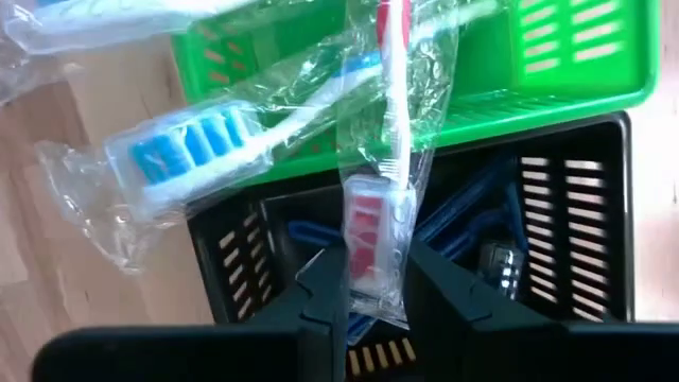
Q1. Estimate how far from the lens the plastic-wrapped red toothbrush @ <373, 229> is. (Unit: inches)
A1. 3.7 inches

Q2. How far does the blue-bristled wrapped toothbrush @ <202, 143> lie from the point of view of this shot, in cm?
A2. 8.6 centimetres

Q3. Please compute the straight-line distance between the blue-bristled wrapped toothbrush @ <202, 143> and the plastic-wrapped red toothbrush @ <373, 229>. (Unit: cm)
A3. 5.0 centimetres

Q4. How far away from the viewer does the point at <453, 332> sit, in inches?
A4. 2.5 inches

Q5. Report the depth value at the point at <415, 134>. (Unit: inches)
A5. 4.1 inches

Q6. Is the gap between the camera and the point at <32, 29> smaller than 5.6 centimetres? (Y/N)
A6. N

